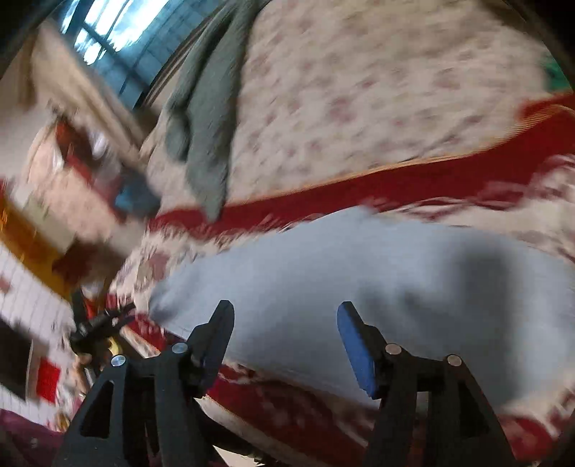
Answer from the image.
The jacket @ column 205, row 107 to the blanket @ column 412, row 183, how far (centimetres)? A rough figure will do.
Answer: Close to 56cm.
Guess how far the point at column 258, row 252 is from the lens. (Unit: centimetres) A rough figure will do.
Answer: I'd say 40cm.
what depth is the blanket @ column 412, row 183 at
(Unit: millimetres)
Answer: I'd say 355mm.
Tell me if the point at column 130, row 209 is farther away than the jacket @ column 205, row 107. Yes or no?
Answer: Yes.
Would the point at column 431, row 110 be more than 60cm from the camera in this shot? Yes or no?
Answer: No.
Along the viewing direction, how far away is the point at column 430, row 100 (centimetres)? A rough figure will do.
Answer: The camera is 29cm from the point at column 430, row 100.
